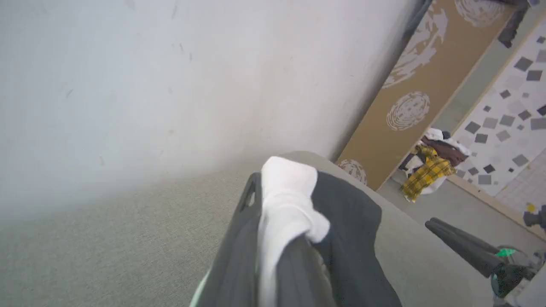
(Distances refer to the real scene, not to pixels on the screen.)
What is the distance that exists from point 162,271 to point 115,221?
10.7 centimetres

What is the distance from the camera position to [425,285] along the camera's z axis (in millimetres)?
347

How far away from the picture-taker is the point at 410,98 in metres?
0.881

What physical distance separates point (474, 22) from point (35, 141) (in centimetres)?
123.8

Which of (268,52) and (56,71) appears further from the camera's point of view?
(268,52)

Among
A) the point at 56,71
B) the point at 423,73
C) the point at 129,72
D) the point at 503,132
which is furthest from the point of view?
the point at 503,132

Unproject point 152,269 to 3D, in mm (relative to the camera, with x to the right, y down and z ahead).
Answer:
(-134, 137, 235)

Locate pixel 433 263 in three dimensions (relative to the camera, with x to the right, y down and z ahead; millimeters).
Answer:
(323, 227, 402)

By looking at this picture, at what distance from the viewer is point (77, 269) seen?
0.213m

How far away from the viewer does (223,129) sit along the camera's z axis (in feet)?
1.725

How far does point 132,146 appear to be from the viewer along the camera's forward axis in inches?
15.50

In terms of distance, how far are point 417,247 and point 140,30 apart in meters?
0.642

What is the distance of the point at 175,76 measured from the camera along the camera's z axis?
1.221 feet

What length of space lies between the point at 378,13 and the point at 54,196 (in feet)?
3.220

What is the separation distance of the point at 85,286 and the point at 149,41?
325mm

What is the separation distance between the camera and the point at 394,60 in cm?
100.0

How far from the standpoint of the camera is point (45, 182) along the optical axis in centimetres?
32.7

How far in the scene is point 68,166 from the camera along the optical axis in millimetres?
338

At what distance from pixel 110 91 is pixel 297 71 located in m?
0.438

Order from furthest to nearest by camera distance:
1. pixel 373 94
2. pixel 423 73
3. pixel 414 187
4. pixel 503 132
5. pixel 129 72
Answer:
pixel 503 132 → pixel 414 187 → pixel 373 94 → pixel 423 73 → pixel 129 72

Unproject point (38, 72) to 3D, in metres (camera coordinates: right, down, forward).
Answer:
(-0.297, -0.099, 0.251)

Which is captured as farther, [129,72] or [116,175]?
[116,175]
